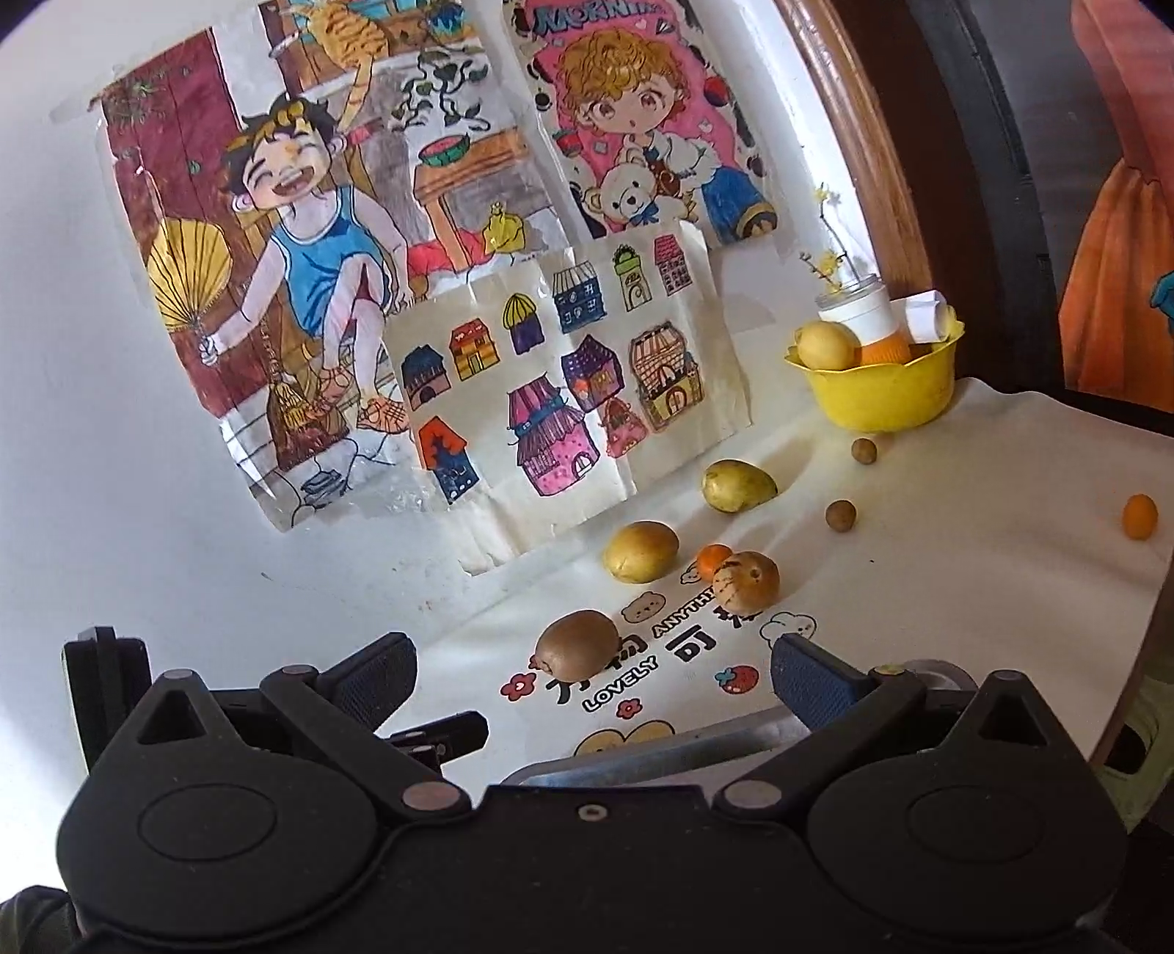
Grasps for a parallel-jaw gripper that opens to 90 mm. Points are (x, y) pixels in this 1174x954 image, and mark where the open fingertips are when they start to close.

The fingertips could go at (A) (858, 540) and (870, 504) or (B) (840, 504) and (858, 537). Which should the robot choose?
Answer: B

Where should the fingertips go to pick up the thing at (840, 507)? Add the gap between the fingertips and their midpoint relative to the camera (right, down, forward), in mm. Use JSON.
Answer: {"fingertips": [[810, 529], [875, 514]], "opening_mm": 61, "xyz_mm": [218, 13, 446]}

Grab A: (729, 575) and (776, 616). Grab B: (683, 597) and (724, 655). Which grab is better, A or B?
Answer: A

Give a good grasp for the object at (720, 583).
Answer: [[706, 618], [781, 563]]

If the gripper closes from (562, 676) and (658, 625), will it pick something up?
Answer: No

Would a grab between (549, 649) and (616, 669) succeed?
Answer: Yes

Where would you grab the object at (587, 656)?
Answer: [[535, 679], [627, 627]]

